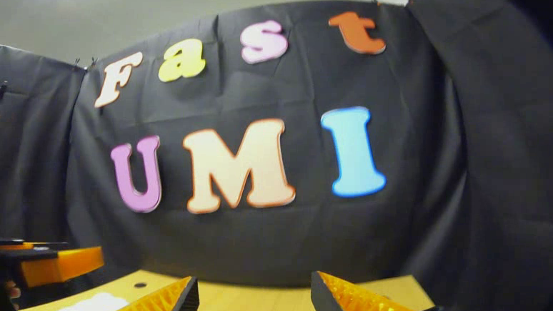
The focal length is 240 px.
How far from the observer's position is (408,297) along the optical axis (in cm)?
46.8

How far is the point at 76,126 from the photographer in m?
0.867

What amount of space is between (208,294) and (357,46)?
1.172 m

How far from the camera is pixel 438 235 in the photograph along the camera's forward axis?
632mm

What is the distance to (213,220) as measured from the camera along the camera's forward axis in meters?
0.715

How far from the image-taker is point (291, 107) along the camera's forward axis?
2.486 ft

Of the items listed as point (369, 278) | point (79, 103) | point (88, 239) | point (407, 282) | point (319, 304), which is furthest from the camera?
point (79, 103)

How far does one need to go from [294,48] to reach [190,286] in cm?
90.4

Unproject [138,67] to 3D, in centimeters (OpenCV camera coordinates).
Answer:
(-65.2, -51.5, 89.4)

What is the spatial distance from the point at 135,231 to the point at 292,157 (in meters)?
0.699

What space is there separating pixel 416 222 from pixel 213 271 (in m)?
0.741

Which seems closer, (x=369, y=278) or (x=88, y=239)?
(x=369, y=278)

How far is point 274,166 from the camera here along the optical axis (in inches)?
28.49

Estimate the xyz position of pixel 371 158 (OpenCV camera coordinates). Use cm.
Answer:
(30.9, 0.6, 69.4)

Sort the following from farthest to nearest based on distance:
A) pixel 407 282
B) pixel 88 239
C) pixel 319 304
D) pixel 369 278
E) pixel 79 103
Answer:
1. pixel 79 103
2. pixel 88 239
3. pixel 369 278
4. pixel 407 282
5. pixel 319 304

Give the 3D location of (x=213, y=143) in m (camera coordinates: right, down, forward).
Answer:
(-0.212, -0.048, 0.760)

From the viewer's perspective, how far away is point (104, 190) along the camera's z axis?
0.781m

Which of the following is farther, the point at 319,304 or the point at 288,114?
the point at 288,114

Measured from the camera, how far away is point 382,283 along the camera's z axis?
592 millimetres

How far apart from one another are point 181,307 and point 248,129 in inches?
27.43

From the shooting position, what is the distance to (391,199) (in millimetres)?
660

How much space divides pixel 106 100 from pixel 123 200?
1.919ft

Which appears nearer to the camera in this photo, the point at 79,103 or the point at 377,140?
the point at 377,140
